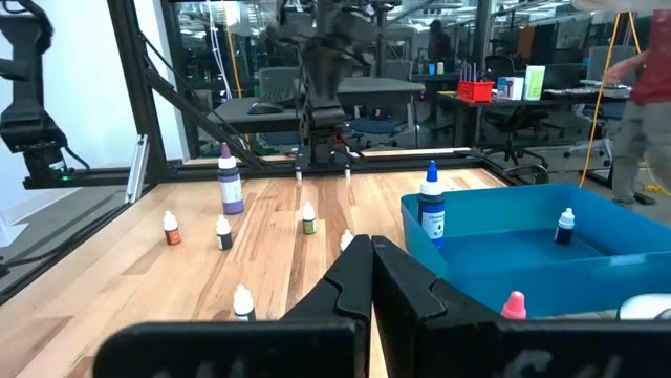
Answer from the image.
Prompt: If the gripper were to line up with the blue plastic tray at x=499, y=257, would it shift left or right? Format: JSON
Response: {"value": "right"}

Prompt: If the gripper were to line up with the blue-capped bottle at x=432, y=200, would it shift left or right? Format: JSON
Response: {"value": "right"}

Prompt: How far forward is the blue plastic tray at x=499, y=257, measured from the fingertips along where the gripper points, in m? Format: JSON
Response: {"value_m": 0.280}

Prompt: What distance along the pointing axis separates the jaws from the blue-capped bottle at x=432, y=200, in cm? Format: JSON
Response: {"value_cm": 30.1}

